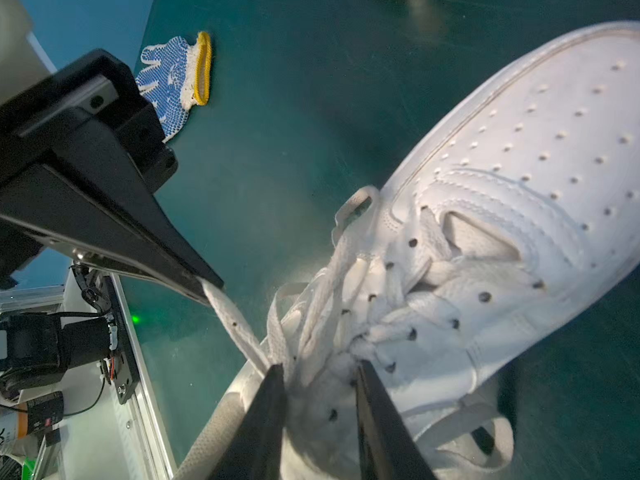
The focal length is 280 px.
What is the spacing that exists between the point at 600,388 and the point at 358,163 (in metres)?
0.162

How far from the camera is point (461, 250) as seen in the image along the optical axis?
3.92 inches

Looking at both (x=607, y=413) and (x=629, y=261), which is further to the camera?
(x=607, y=413)

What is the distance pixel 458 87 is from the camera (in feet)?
0.510

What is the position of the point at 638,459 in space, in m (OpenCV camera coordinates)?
(0.131, 0.084, 0.123)

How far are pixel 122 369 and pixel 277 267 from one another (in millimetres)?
377

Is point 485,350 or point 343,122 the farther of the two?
point 343,122

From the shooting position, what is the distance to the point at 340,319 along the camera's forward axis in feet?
0.362

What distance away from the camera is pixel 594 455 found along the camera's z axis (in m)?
0.131

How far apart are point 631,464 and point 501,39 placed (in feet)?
0.627

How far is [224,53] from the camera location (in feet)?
0.956

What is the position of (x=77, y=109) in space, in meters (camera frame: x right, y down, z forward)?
(-0.092, -0.047, 0.101)

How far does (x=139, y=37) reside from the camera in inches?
17.92

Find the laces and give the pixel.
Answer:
[234,321]

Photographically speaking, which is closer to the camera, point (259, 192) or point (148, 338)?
point (259, 192)

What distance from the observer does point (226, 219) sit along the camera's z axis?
11.46 inches

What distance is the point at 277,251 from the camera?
0.805 ft

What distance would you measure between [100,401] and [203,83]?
569 millimetres
